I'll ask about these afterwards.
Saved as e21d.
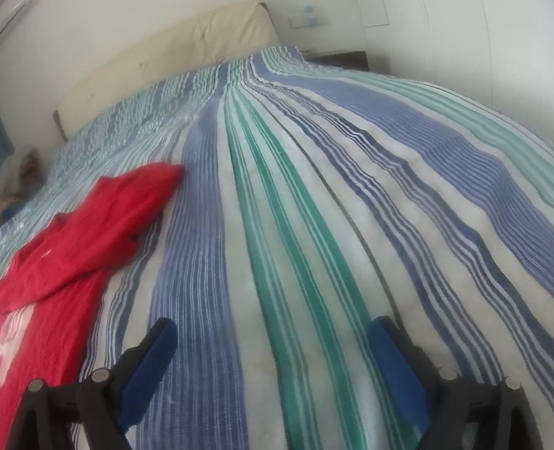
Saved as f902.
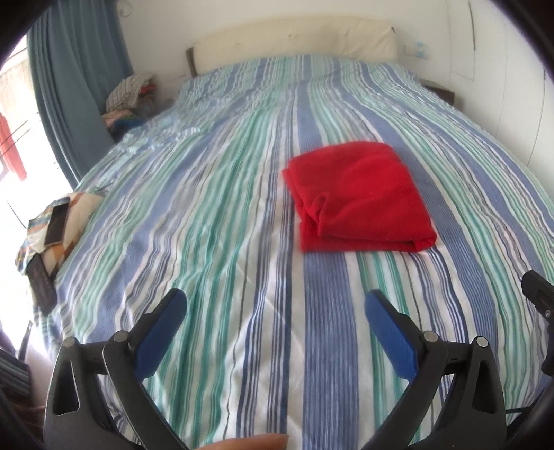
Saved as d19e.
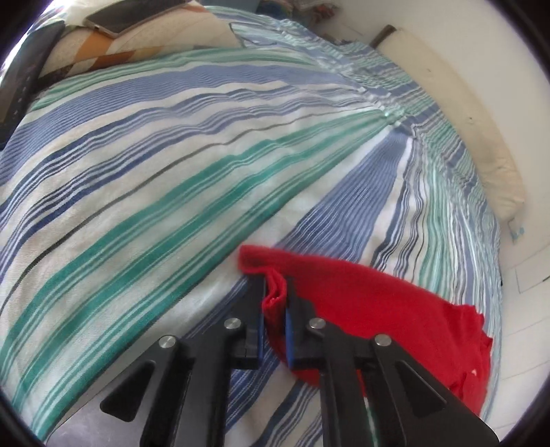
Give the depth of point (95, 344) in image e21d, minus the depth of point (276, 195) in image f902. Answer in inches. -9.2 inches
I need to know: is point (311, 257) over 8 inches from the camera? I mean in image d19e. no
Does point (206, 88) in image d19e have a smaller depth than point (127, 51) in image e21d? yes
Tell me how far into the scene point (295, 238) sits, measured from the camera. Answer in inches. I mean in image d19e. 5.2 inches
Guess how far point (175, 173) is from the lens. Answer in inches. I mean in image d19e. 4.3 inches
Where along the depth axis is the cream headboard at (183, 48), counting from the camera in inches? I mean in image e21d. 49.1 inches
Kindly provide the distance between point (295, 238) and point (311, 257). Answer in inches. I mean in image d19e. 0.6 inches
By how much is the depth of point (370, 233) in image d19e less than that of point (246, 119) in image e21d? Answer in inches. 6.6 inches
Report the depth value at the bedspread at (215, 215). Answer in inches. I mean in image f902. 13.1 inches
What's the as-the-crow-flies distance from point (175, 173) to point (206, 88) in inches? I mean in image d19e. 4.4 inches
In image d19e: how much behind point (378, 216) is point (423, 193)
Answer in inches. 3.9 inches
